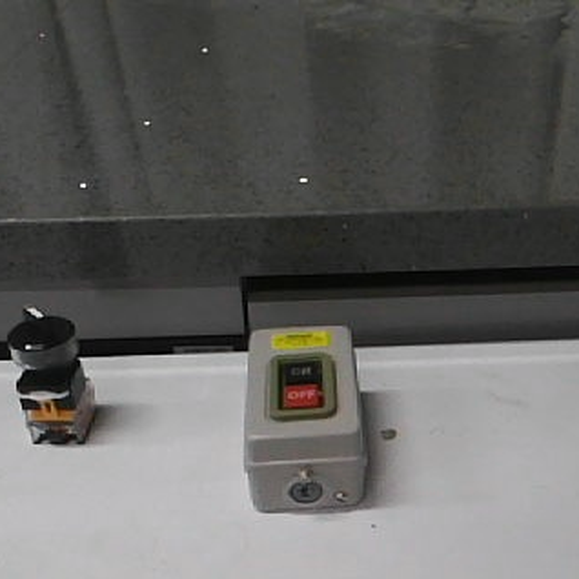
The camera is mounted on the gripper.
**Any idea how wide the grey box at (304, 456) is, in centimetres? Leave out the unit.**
5.6

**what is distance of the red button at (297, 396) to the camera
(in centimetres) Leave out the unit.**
43.8

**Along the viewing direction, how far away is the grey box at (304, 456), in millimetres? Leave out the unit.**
424

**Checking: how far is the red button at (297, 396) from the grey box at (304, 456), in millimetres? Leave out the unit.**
32

